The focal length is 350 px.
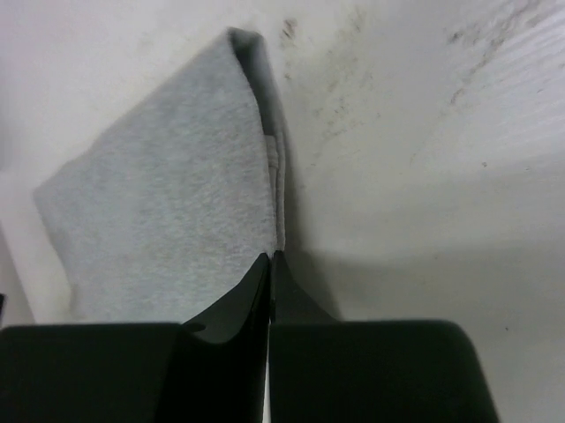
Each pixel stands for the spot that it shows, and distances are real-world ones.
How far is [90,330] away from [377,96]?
0.399 feet

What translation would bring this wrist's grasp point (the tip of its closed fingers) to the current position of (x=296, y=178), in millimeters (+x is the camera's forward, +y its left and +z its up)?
(13, -11, 36)

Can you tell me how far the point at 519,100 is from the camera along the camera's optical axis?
10.1 centimetres

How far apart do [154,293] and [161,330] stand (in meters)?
0.250

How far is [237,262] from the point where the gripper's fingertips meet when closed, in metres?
0.050

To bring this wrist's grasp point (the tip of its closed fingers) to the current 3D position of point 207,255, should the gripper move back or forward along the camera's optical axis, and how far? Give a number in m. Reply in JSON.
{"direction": "forward", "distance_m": 0.063}

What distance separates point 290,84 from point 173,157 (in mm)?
97

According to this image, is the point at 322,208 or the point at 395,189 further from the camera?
the point at 322,208

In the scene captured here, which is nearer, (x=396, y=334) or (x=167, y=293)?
(x=396, y=334)

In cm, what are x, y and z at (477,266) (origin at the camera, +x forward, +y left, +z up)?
(12.0, -6.7, -1.8)

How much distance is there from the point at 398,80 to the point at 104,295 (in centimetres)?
31.7

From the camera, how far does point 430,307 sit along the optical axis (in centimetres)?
13.4

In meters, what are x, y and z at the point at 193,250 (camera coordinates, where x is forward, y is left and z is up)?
(0.220, 0.057, -0.023)

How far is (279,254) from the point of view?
0.144 meters

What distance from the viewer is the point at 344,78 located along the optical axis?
0.134 m

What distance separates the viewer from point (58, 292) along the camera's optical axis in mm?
483

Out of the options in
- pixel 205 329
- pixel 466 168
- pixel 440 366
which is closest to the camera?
pixel 440 366

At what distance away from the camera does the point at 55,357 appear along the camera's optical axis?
0.032m

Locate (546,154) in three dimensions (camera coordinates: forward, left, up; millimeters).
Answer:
(100, -77, 18)

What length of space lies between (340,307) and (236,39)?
0.446 feet

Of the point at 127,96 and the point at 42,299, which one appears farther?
the point at 42,299

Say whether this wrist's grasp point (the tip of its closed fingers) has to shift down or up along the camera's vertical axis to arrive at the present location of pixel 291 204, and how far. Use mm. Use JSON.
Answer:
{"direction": "up", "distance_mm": 24}

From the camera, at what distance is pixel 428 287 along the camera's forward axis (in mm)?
133

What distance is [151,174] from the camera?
234 millimetres

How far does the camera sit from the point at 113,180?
271mm

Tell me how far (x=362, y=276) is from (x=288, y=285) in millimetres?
57

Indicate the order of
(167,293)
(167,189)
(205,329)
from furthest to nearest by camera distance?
(167,293)
(167,189)
(205,329)
